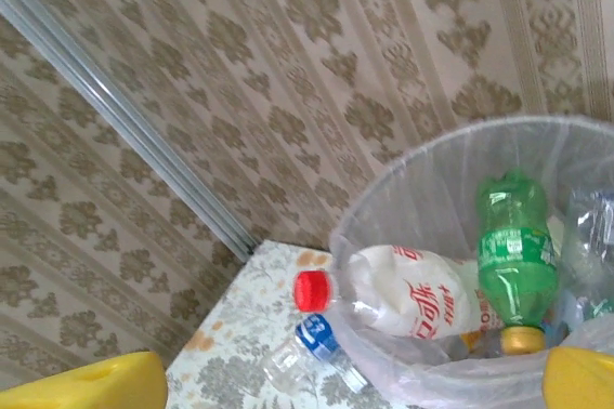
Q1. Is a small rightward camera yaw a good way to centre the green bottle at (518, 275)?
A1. yes

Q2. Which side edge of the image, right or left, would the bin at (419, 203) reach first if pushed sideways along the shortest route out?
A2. right

